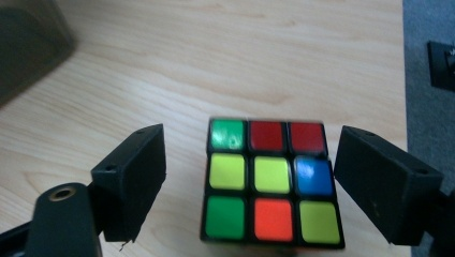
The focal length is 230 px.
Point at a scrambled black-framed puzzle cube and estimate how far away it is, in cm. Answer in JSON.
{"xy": [270, 206], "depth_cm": 9.2}
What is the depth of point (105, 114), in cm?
18.1
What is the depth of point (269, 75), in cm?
20.3
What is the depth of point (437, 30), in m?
1.184
